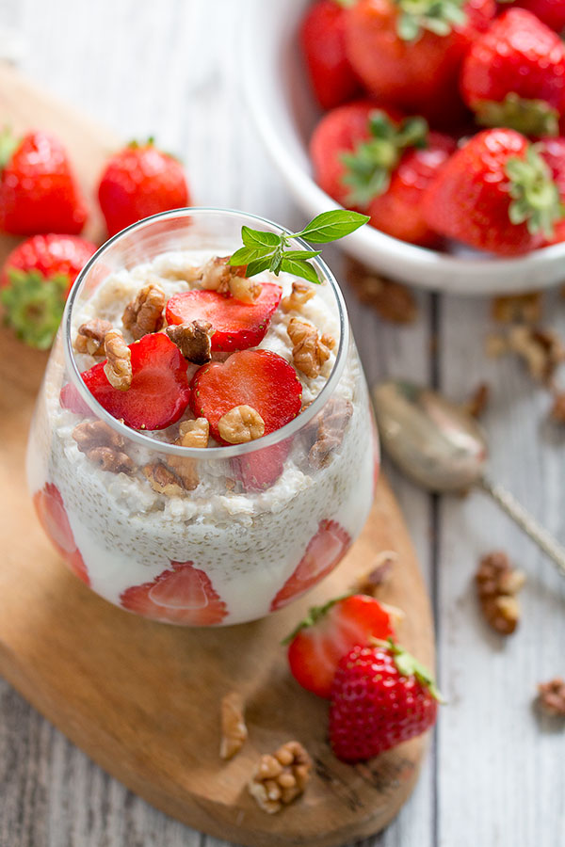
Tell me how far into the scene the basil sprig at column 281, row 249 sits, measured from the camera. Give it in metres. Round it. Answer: about 0.35 metres
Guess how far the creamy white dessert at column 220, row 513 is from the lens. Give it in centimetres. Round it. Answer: about 34 centimetres
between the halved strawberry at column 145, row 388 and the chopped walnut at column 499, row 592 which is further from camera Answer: the chopped walnut
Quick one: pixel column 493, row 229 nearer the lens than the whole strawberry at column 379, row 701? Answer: no
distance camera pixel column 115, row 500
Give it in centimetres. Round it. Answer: about 35 centimetres
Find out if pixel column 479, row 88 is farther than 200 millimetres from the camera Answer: yes
